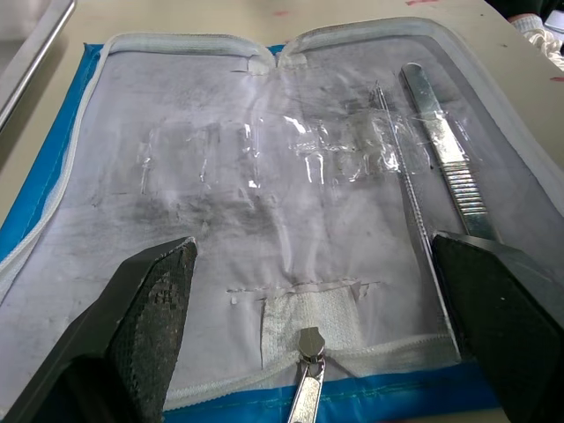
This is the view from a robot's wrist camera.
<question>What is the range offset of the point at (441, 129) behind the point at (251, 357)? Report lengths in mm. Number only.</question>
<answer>40</answer>
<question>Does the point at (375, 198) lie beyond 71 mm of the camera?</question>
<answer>Yes.</answer>
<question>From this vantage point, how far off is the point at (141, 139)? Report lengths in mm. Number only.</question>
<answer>138</answer>
